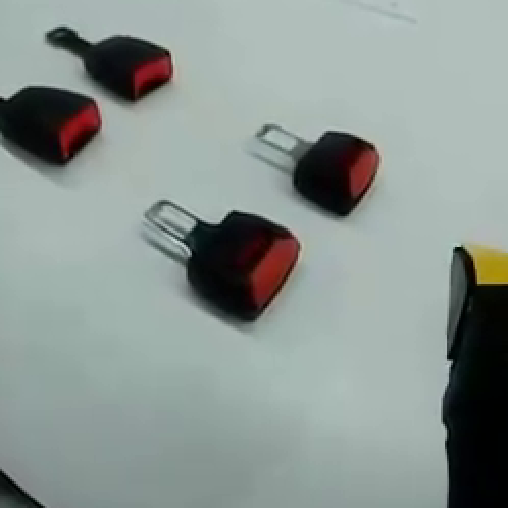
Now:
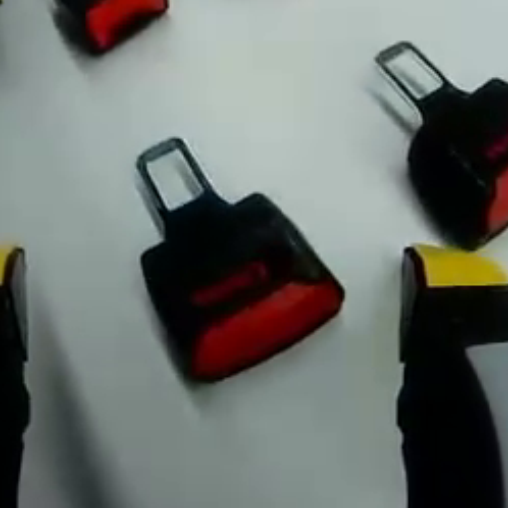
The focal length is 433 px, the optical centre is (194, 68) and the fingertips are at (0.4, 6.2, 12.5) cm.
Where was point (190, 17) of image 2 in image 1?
[115, 131]
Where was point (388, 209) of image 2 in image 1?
[294, 208]
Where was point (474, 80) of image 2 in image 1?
[316, 135]
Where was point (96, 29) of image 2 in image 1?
[63, 146]
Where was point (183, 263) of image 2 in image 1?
[216, 251]
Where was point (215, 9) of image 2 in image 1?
[131, 124]
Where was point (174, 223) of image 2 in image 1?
[193, 239]
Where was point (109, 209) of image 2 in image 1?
[127, 256]
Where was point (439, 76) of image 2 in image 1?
[295, 137]
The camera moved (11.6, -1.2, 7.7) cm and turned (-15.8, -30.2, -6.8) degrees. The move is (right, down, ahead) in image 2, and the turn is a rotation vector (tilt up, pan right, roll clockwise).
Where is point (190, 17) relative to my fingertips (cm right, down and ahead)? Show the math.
Match in image 1: (115, 131)
Lens distortion: small
Without the rotation = (115, 131) rotated by (15.8, 30.2, 6.8) degrees = (352, 12)
Shift in x = 352 - 190 = 162 px
Pixels from centre = 352 - 194 = 158 px
Depth = (focal length * move right - pixels from centre * move ahead) / shift = (433 * 11.6 - 158 * 7.7) / 162 = (5022.8 - 1216.6) / 162 = 3806.2 / 162 = 23.5 cm
Right of the camera = (x - centre x) * depth / focal length = (190 - 194) * 23.5 / 433 = -0.2 cm
Down from the camera = (y - centre y) * depth / focal length = (17 - 68) * 23.5 / 433 = -2.8 cm
From the fingertips = (right, down, depth) - fingertips = (-0.2, -2.8, 23.5) - (0.4, 6.2, 12.5) = (-0.6, -9.0, 11.0) cm
Would the fingertips close on that exact spot? no
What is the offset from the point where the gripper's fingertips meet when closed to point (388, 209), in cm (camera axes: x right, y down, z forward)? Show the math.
Match in image 1: (294, 208)
Lens distortion: too large to triangulate
Depth ≈ 13.5 cm
Right of the camera ≈ 6.8 cm
Down from the camera ≈ 4.9 cm
From the fingertips = (right, down, depth) - fingertips = (6.8, 4.9, 13.5) - (0.4, 6.2, 12.5) = (6.4, -1.3, 1.0) cm
Would the fingertips close on that exact spot? no
